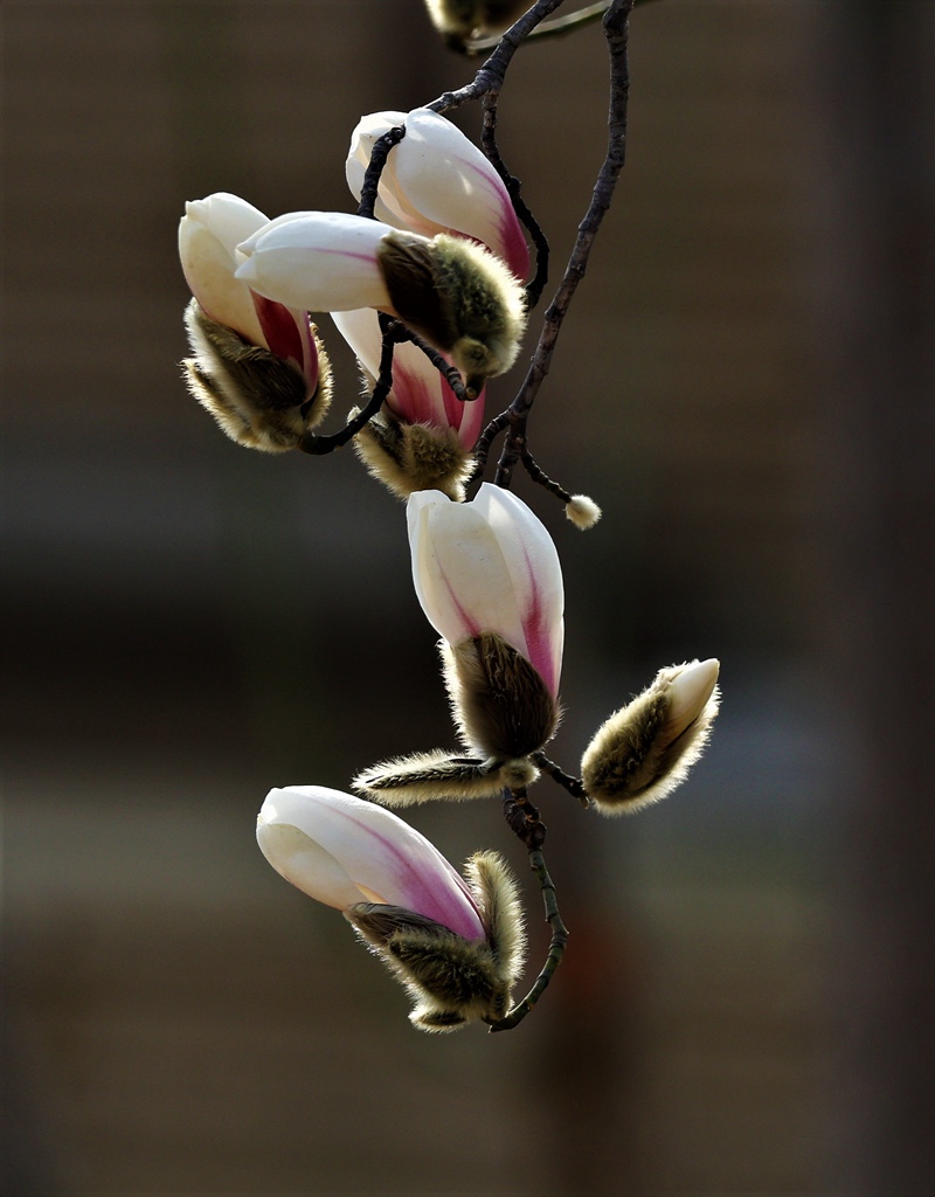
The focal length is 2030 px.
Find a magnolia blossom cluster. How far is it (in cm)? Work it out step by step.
Position in the image: (451, 537)
Edge pixels: (358, 127), (501, 1017)
Size in the image = √((501 - 358)² + (1017 - 127)²) = 901 px
True size ≈ 18.8 cm
Distance = focal length × true size / size in the image = 2030 × 18.8 / 901 = 42.4 cm
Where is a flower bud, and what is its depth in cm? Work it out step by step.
Position in the image: (393, 284)
Edge pixels: (244, 241), (525, 325)
Size in the image = √((525 - 244)² + (325 - 241)²) = 293 px
True size ≈ 5.7 cm
Distance = focal length × true size / size in the image = 2030 × 5.7 / 293 = 39.5 cm
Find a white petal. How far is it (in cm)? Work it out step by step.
Position in the image: (362, 857)
Edge pixels: (262, 809), (483, 927)
Size in the image = √((483 - 262)² + (927 - 809)²) = 251 px
True size ≈ 5.3 cm
Distance = focal length × true size / size in the image = 2030 × 5.3 / 251 = 42.9 cm
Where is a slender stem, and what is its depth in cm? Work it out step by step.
Position in the image: (516, 201)
Edge pixels: (485, 96), (538, 302)
Size in the image = √((538 - 485)² + (302 - 96)²) = 213 px
True size ≈ 4.8 cm
Distance = focal length × true size / size in the image = 2030 × 4.8 / 213 = 45.7 cm
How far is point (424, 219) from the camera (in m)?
0.45
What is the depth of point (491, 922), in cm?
43.2
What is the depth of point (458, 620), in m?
0.42
